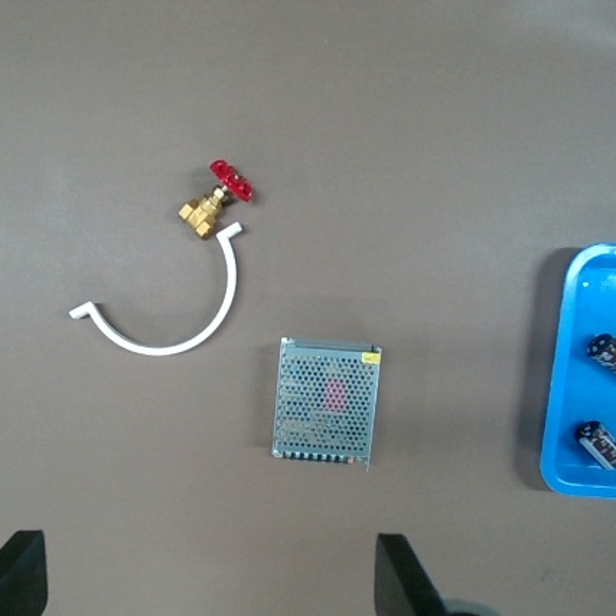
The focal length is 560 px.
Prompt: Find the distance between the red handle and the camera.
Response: 54.2 cm

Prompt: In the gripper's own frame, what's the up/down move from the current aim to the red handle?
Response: up: 20.2 cm

